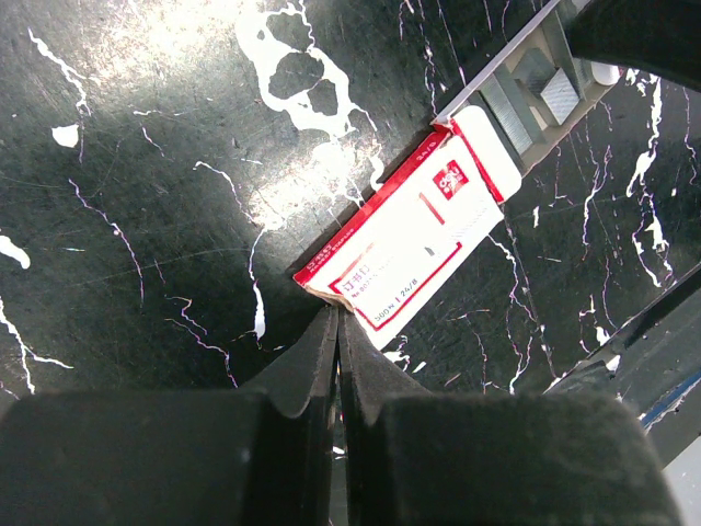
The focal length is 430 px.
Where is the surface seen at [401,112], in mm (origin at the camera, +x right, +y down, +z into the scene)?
(19, -50, 139)

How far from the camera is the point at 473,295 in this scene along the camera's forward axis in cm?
17.5

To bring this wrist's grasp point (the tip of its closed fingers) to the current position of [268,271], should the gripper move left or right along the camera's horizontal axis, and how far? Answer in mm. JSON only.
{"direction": "left", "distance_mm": 22}

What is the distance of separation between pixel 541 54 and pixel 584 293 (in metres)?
0.110

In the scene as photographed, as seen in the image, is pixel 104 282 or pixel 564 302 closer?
pixel 104 282

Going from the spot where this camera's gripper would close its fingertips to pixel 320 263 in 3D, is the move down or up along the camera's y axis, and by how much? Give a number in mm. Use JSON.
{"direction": "up", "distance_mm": 19}

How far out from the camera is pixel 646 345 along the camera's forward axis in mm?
242

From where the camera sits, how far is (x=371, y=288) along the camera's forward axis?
14.3 cm

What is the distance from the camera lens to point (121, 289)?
0.402 feet

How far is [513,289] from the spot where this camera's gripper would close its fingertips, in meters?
0.082

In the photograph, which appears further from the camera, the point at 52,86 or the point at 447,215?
the point at 447,215

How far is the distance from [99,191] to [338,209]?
0.069 metres

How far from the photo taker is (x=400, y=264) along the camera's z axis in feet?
0.472

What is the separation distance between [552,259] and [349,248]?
101 mm

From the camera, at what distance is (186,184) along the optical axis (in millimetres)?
121

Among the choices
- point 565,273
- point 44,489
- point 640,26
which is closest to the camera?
point 44,489

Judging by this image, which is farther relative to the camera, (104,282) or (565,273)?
(565,273)

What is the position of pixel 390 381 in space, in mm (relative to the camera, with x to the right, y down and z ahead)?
(9, 22, 84)

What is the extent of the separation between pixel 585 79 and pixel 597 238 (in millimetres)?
70

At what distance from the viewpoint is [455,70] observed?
0.142 m

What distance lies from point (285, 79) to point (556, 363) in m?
0.180

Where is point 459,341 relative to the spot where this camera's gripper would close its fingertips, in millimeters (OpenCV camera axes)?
(51, 13, 30)

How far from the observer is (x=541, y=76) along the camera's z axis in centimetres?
15.6

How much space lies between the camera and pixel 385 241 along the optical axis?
0.464ft

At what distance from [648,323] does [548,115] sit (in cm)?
14.9

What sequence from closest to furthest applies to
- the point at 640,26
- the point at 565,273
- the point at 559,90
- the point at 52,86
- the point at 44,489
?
the point at 44,489 < the point at 52,86 < the point at 640,26 < the point at 559,90 < the point at 565,273

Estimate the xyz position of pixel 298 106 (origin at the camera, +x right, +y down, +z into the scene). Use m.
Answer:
(-0.013, -0.047, 0.126)
